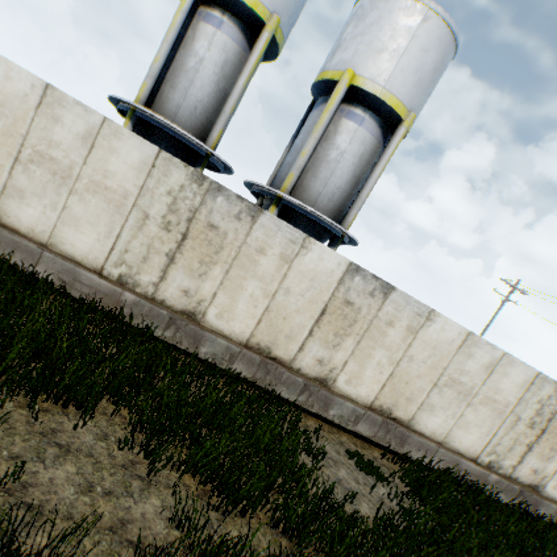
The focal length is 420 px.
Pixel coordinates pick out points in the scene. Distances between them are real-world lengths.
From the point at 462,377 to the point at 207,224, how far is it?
760 centimetres

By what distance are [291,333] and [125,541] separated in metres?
6.80

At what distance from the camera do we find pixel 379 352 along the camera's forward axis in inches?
422

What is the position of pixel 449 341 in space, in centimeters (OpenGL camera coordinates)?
(420, -163, -1110)

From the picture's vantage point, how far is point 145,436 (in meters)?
5.29

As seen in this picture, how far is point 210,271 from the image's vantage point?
30.7 feet

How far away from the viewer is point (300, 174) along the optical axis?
16.2 metres

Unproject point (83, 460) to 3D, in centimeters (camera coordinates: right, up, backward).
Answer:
(-216, -202, -428)

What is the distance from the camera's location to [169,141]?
14.6m

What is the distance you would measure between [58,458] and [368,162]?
1502 centimetres

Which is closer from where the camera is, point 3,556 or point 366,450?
point 3,556

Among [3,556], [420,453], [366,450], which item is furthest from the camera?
[420,453]

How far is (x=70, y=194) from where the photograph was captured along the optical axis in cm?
840

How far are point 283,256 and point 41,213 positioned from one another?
17.3ft

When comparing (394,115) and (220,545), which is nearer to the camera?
(220,545)

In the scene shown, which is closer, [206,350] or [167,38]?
[206,350]

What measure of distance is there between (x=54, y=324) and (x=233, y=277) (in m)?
4.27

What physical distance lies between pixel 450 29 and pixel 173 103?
9696 millimetres

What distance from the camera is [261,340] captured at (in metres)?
9.92

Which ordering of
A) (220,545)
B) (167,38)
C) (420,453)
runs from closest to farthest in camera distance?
(220,545) → (420,453) → (167,38)

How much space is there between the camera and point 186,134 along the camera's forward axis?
13.9 meters

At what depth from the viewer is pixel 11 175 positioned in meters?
8.07

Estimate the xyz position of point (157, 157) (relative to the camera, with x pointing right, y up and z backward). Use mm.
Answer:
(-2544, 2488, -8723)
